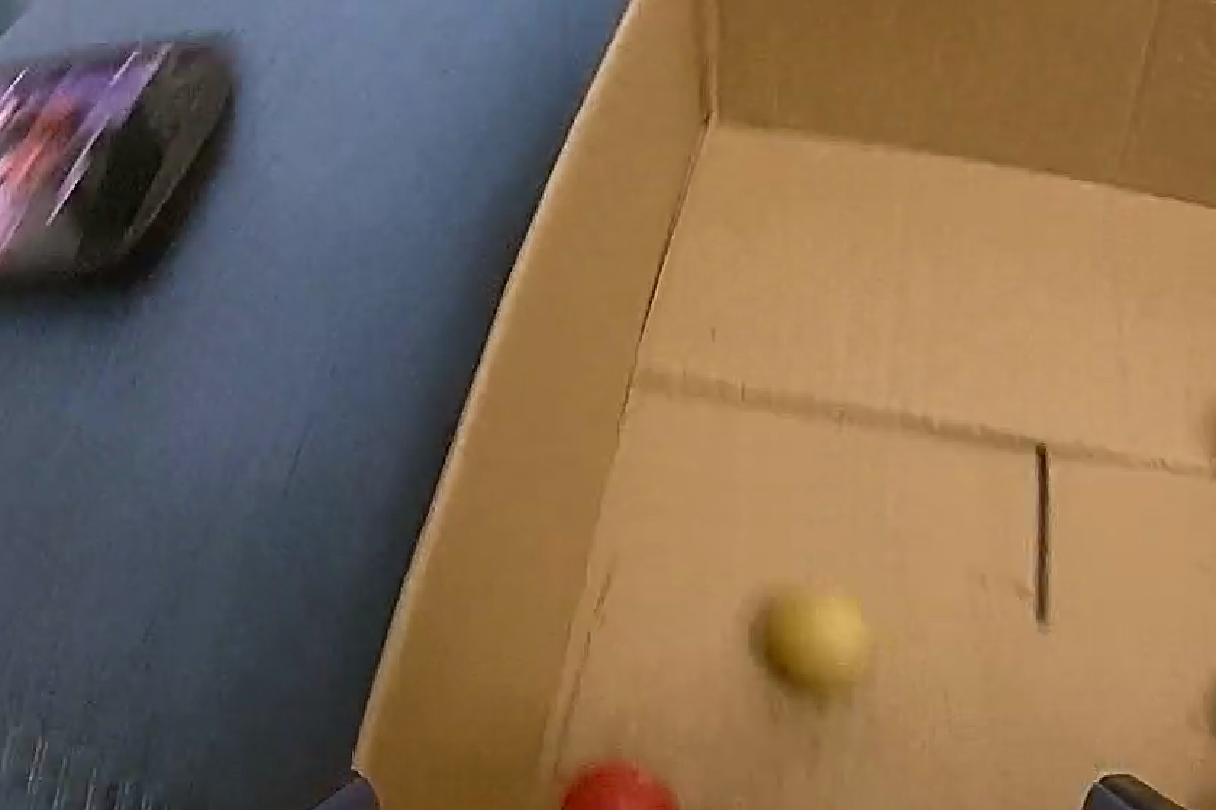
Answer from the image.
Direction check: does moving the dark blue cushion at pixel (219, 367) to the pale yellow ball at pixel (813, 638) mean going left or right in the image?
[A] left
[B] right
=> [B]
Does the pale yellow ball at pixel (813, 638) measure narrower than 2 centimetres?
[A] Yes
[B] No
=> [B]
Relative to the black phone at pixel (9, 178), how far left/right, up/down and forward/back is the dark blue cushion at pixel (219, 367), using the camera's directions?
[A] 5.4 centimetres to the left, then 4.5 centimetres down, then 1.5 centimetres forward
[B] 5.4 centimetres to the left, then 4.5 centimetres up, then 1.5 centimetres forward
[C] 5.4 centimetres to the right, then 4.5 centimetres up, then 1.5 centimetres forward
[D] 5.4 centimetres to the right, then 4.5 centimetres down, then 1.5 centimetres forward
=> [D]
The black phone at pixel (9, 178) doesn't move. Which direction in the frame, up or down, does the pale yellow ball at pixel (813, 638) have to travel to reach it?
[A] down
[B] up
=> [B]
